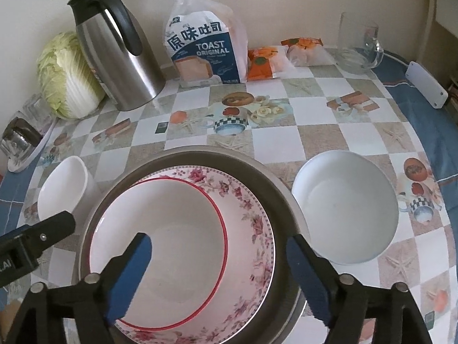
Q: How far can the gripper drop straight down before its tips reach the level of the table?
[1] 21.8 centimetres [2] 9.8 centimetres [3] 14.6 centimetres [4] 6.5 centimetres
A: 2
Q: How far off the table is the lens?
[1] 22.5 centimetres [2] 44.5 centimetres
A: 1
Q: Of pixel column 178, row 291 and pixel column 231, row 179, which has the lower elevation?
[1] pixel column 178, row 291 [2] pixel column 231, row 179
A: 1
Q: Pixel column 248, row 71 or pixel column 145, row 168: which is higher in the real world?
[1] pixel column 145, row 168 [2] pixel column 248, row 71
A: 1
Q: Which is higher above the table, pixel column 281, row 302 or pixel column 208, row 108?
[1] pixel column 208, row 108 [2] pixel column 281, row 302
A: 2
